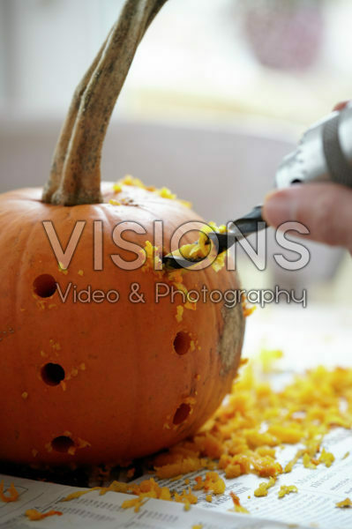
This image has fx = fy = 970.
The width of the drill bit @ <223, 239> is eleven millimetres.
From the lens, the drill bit @ <223, 239> is about five hundred forty-six millimetres away.
